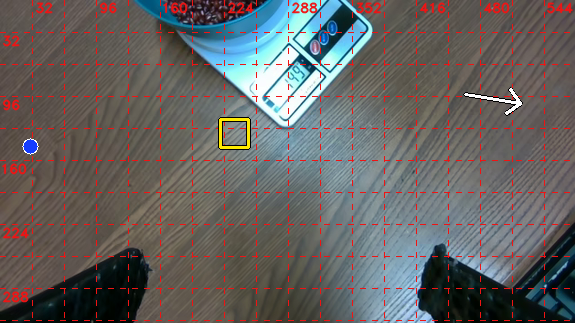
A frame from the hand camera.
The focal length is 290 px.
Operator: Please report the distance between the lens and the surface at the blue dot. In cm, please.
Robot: 35 cm
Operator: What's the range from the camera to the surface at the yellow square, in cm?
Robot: 34 cm
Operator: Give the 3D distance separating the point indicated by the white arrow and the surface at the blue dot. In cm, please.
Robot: 58 cm
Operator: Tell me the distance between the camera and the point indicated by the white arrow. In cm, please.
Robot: 33 cm
